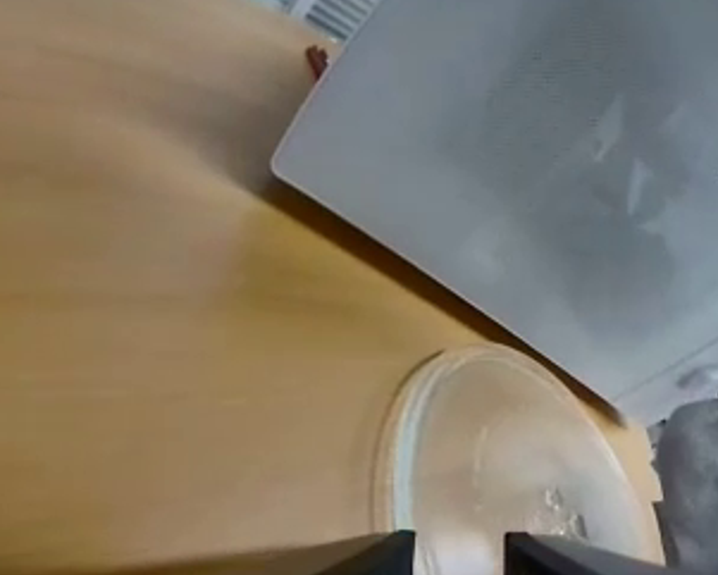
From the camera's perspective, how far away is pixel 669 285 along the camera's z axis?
201 millimetres

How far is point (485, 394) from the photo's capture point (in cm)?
20.4

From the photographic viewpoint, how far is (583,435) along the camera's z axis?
228 mm

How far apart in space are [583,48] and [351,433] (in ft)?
0.681

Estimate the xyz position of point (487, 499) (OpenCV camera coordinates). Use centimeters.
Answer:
(6.1, 10.6, 15.0)

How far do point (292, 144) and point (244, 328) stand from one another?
0.100 metres

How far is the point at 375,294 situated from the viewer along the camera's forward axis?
221 millimetres

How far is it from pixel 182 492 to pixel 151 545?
19 mm

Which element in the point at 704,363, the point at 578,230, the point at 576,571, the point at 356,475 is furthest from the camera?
the point at 704,363

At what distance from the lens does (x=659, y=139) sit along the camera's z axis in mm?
152

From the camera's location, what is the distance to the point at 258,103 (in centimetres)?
30.1

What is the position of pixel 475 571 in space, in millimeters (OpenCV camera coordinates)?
(45, 124, 120)

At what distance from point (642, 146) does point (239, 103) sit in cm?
28.1

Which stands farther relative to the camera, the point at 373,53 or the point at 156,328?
the point at 373,53

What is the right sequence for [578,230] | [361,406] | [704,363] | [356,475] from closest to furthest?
[356,475] → [361,406] → [578,230] → [704,363]

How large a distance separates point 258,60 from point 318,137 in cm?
25.8

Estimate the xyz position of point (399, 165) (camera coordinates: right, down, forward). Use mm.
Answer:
(20, -65, 194)

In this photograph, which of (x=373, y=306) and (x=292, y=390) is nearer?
(x=292, y=390)

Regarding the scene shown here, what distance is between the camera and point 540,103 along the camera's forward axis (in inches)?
6.31

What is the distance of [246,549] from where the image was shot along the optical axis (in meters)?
0.097

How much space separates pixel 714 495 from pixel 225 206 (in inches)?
13.02

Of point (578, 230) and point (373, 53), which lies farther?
point (578, 230)

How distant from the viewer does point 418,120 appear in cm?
17.8
